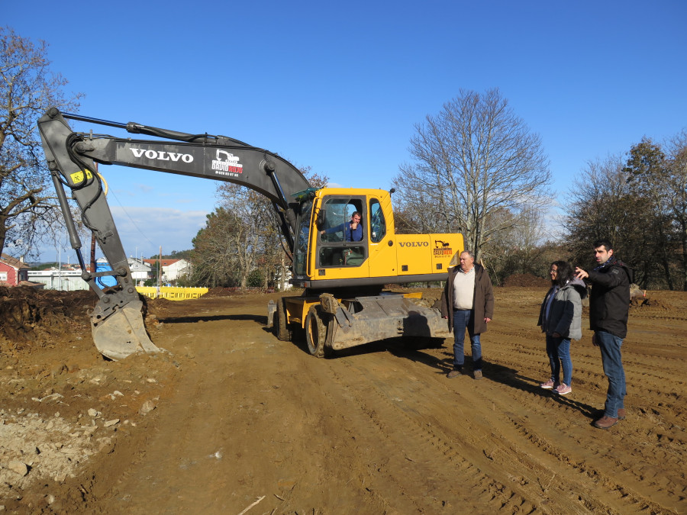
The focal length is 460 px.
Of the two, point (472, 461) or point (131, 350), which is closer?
point (472, 461)

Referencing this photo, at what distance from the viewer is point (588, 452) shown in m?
3.86

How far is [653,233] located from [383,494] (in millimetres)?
28054

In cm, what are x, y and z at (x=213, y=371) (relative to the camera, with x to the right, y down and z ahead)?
(-204, 179, 715)

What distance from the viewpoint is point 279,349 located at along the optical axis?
8.90 metres

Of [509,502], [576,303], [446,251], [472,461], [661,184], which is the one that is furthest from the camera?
[661,184]

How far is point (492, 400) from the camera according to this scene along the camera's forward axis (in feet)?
17.7

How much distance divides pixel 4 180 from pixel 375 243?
57.9 ft

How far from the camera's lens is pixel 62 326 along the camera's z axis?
1055 cm

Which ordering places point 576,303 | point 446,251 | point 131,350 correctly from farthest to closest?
point 446,251
point 131,350
point 576,303

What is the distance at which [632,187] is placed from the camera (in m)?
26.7

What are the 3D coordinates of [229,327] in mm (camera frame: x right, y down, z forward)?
(-2946, 1813, 11750)

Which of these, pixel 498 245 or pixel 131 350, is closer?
pixel 131 350

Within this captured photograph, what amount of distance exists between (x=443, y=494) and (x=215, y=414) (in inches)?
112

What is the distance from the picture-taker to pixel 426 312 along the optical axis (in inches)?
313

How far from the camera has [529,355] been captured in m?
7.85

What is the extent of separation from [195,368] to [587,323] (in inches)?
351

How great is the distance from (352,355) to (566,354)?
13.1 feet

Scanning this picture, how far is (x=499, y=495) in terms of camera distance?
3.23m

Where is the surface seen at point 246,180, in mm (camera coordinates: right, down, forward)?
(-1893, -1499, 8852)

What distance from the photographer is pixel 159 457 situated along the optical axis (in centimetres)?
404

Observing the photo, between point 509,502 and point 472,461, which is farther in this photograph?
point 472,461

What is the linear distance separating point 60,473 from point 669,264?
31.1 meters
